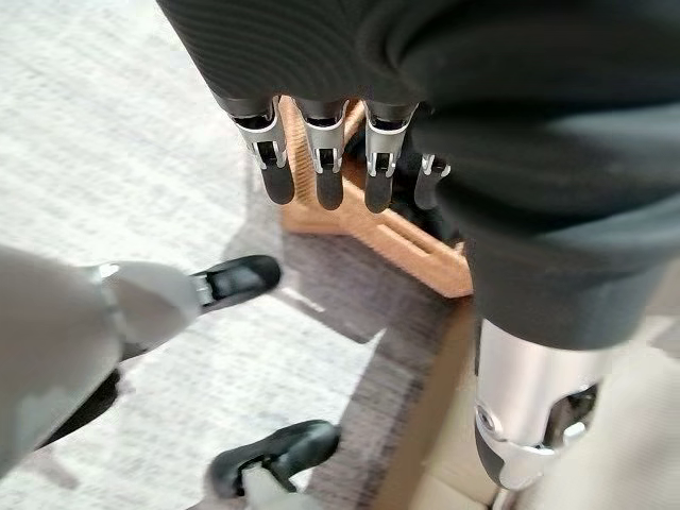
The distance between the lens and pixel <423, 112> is 0.064 m.
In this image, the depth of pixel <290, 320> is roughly 0.548 m.
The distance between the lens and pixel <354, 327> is 0.577 m.
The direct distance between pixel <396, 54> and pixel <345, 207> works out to 0.349 m.
